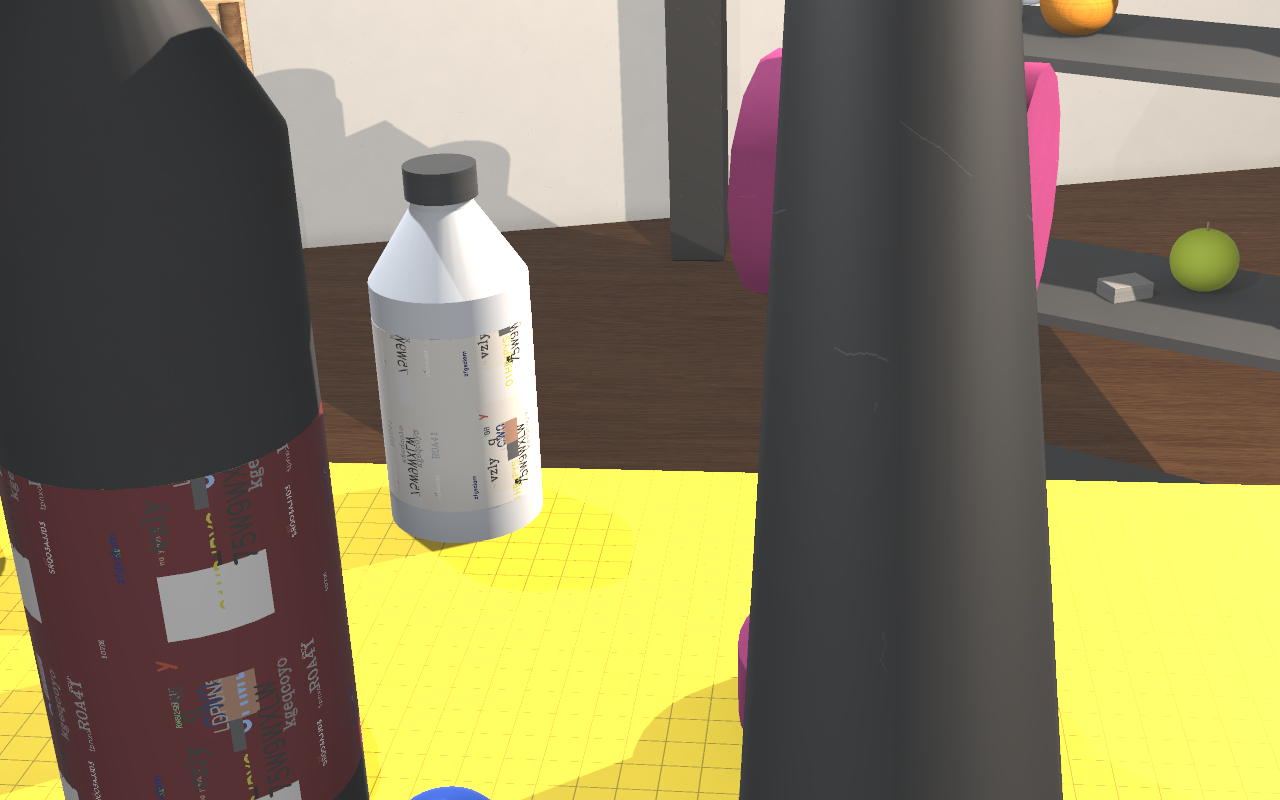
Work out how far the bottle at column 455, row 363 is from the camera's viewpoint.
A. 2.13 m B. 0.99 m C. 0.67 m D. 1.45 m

C

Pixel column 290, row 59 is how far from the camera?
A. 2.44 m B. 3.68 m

B

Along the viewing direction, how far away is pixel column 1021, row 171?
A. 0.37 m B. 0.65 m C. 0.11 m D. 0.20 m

A

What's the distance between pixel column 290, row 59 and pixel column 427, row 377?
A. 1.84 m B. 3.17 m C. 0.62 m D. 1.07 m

B

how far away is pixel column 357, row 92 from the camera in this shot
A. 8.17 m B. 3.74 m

B

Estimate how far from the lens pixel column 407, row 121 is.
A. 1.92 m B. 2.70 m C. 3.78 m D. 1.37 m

C

